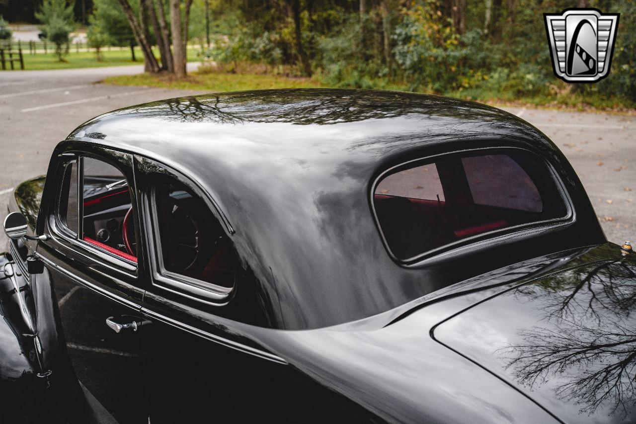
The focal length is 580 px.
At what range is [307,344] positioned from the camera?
156 cm

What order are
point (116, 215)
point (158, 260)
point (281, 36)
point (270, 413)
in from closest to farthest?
point (270, 413)
point (158, 260)
point (116, 215)
point (281, 36)

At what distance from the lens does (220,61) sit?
2814 centimetres

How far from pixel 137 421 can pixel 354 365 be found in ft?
3.68

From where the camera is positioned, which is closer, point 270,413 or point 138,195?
point 270,413

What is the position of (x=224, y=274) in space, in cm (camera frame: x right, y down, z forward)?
(-33, 22, 204)

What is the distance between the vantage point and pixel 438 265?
5.96ft

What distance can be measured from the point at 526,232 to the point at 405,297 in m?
0.69

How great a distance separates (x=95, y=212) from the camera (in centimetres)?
308

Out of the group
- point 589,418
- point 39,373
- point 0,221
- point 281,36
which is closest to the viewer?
point 589,418

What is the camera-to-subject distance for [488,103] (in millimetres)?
15961

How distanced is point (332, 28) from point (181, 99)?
86.4 feet

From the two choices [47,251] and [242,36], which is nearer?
[47,251]

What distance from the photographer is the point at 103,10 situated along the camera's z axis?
39.2 meters

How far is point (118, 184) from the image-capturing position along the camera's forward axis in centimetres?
331

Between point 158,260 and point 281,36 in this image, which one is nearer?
point 158,260

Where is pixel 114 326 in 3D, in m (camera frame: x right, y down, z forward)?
(-0.75, 0.42, 2.12)

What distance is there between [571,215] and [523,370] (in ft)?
3.78

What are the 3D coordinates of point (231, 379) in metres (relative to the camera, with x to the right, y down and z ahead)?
(-0.25, 0.49, 1.69)

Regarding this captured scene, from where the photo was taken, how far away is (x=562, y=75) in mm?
16203

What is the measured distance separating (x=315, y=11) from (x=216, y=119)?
27281 mm

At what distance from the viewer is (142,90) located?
20016 mm

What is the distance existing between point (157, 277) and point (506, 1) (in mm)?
28199
